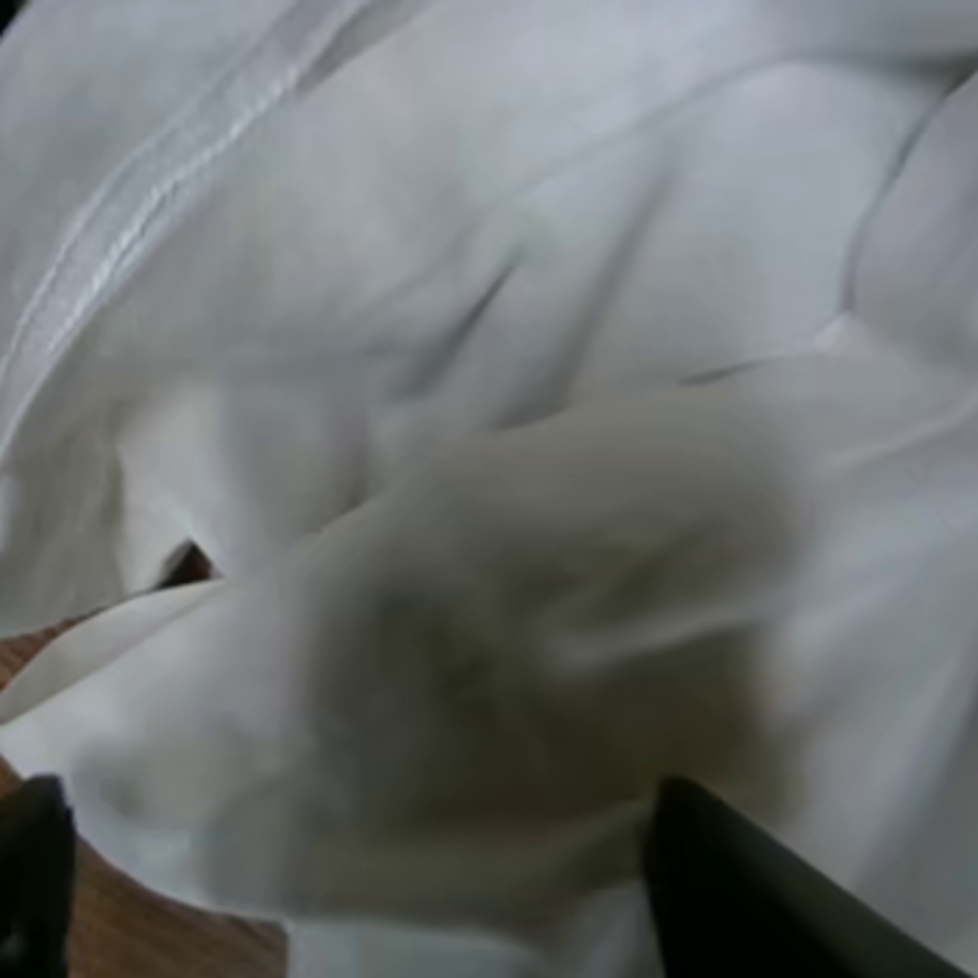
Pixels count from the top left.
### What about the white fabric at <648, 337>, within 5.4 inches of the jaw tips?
Yep.

